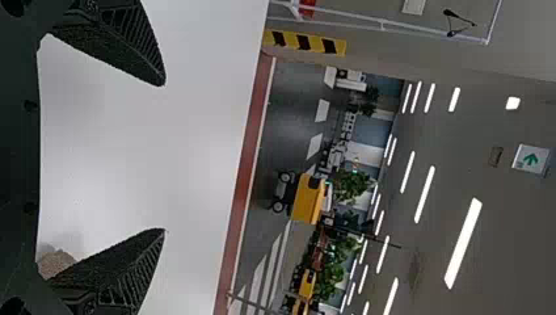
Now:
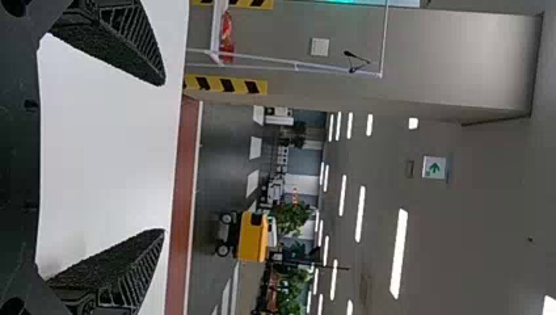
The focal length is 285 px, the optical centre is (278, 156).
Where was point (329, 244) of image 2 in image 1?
[384, 219]
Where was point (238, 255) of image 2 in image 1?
[291, 213]
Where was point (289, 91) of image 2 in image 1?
[370, 53]
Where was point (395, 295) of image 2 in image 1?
[449, 286]
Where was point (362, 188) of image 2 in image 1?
[432, 168]
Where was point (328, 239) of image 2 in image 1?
[383, 214]
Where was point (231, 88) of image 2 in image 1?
[307, 46]
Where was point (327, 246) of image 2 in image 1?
[381, 220]
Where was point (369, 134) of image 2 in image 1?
[451, 110]
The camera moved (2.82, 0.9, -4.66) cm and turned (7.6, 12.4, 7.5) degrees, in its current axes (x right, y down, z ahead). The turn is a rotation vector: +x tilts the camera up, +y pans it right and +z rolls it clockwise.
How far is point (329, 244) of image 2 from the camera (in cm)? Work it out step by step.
Same point in image 1: (384, 219)
Lens distortion: small
Without the rotation = (384, 219) rotated by (-7.6, -12.4, -7.5) degrees = (330, 245)
Shift in x = 330 - 329 = 1 px, too small to triangulate
Depth by eye ~ 827.3 cm
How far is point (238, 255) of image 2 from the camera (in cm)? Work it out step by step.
Same point in image 1: (291, 213)
Lens distortion: small
Without the rotation = (291, 213) rotated by (-7.6, -12.4, -7.5) degrees = (239, 256)
Shift in x = 239 - 238 = 1 px, too small to triangulate
Depth by eye ~ 436.6 cm
